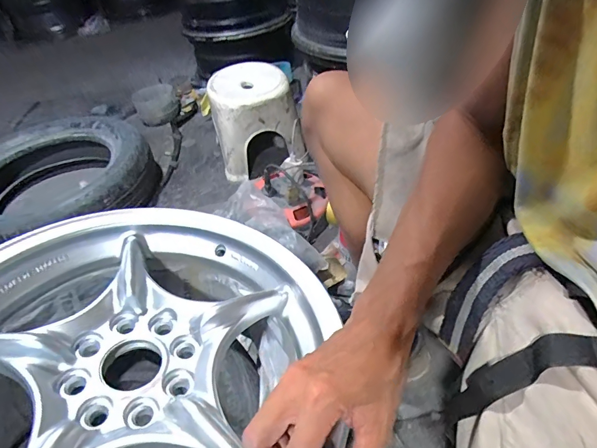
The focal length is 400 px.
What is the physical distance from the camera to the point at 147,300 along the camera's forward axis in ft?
1.41

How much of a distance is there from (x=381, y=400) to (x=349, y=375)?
3.2cm

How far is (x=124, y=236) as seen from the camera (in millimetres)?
500

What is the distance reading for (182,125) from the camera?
1.36 meters

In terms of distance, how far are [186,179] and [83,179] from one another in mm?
313

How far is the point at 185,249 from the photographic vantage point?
52.3cm

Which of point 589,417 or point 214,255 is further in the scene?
point 214,255

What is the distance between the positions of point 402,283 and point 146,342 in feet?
0.88

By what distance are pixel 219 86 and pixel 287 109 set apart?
0.20 metres

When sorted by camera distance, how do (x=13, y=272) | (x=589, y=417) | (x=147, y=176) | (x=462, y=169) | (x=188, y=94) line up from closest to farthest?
(x=589, y=417) → (x=462, y=169) → (x=13, y=272) → (x=147, y=176) → (x=188, y=94)

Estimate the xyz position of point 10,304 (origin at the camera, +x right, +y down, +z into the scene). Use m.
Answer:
(-0.314, 0.087, 0.432)

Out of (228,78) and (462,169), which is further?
(228,78)

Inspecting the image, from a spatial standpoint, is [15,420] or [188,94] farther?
[188,94]

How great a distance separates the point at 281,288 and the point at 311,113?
0.790 ft

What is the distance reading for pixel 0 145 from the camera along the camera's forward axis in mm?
1051

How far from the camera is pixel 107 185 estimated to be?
952 mm

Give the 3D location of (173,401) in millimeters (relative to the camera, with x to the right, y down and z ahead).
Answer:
(-111, 158, 352)

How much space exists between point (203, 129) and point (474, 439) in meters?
1.22

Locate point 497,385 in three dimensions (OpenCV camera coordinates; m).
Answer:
(0.157, 0.127, 0.314)

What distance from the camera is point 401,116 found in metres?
0.50

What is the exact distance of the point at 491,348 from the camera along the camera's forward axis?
344mm

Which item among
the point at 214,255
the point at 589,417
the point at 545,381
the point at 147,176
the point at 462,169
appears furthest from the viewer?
the point at 147,176

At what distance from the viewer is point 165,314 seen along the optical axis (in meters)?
0.43
